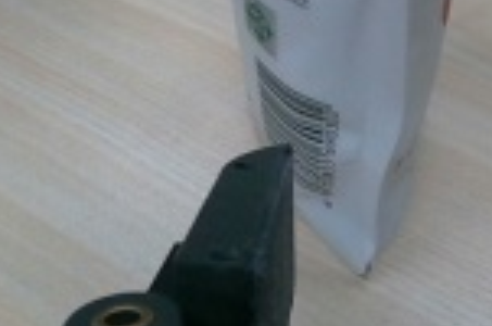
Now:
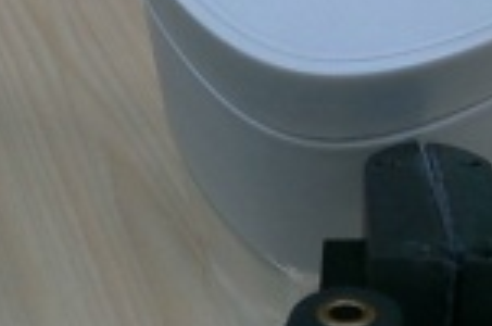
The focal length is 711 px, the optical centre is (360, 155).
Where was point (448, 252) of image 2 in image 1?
on the gripper
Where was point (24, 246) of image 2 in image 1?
out of view
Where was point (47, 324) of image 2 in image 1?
out of view
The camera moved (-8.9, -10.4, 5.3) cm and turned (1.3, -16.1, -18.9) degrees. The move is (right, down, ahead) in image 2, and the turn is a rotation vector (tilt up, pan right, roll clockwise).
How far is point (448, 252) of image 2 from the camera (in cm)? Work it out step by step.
In image 1: it moves with the camera, so can't triangulate
Depth by eye ≈ 7.9 cm
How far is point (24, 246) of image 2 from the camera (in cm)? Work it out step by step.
In image 1: out of view, so can't triangulate
Depth by eye ≈ 20.8 cm
